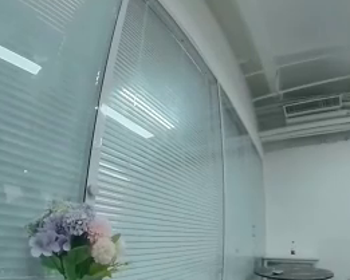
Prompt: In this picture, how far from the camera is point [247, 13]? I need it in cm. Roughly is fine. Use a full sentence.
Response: Measured from the camera, point [247, 13] is 222 cm away.

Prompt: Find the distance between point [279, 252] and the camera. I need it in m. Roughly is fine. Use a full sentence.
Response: From the lens, point [279, 252] is about 2.57 m away.

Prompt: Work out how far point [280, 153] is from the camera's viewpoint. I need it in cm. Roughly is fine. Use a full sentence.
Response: Looking through the camera, point [280, 153] is about 334 cm away.

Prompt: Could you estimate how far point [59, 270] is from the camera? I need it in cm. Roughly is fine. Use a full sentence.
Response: Seen from the camera, point [59, 270] lies at a depth of 28 cm.

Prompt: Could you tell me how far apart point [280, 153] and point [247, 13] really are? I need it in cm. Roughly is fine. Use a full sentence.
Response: Measured in 3D, the distance from point [280, 153] to point [247, 13] is 221 cm.

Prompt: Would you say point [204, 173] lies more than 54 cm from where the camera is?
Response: Yes.

